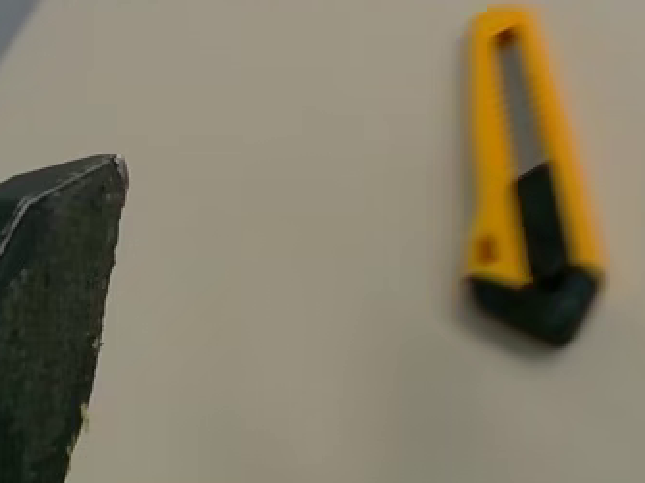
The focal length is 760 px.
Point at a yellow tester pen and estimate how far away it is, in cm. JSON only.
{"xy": [532, 245], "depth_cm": 19.9}
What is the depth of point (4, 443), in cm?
6.4
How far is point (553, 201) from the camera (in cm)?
20.8
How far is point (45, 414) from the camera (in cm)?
7.1
